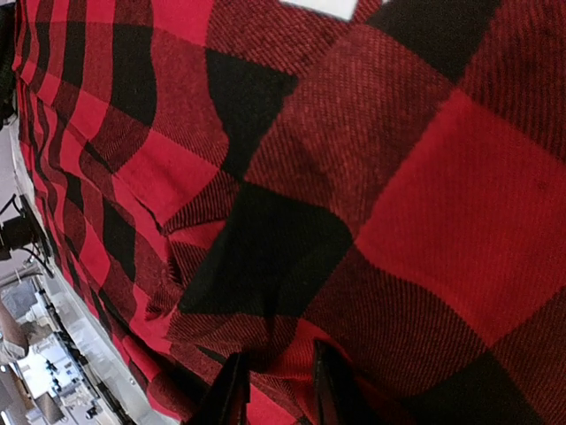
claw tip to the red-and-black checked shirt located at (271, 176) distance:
6 cm
